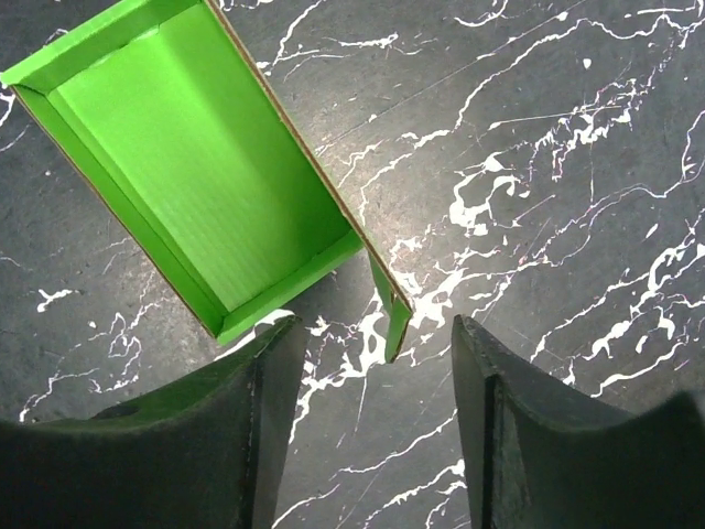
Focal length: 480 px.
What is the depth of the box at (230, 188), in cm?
20.9
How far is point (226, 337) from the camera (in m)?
0.205
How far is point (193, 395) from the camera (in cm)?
8.3
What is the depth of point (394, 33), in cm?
22.3
